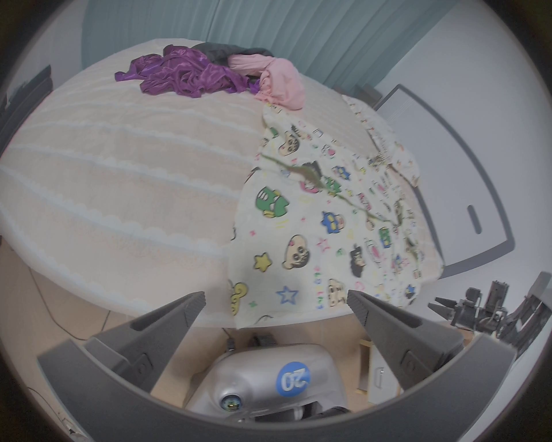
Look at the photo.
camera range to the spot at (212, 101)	25.7 cm
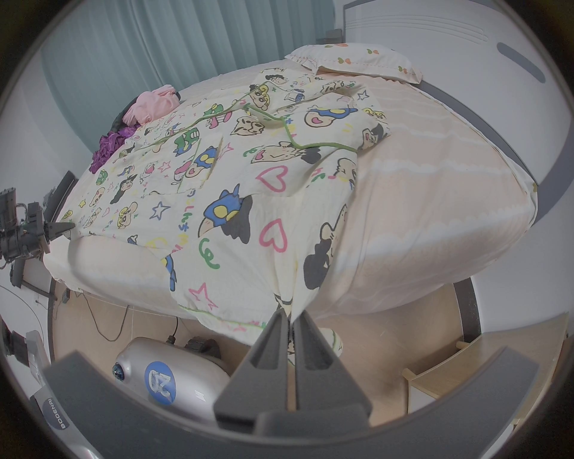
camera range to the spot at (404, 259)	10.6 cm
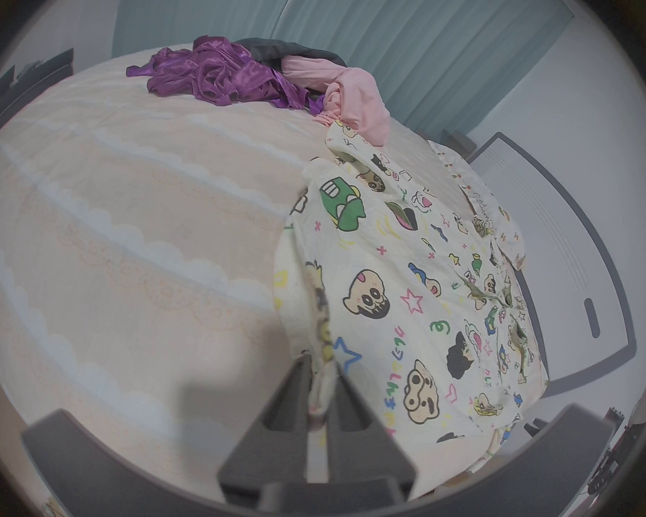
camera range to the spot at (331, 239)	14.3 cm
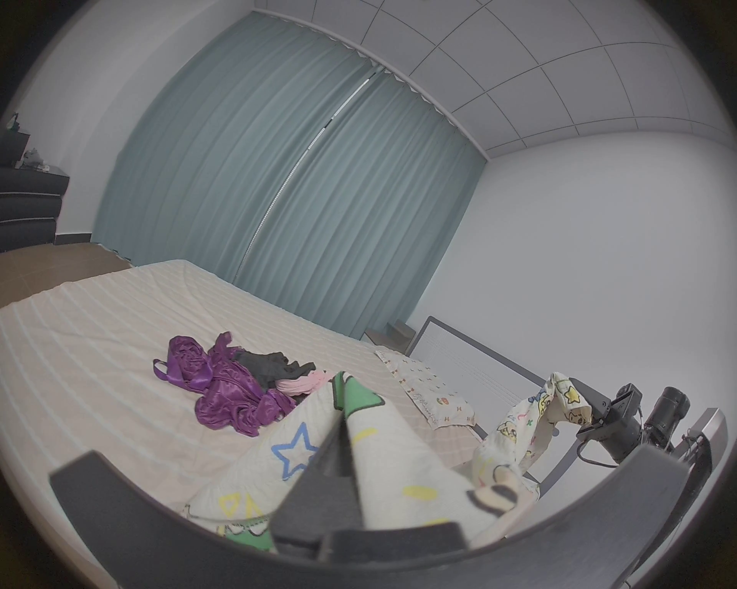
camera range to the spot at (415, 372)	120.5 cm
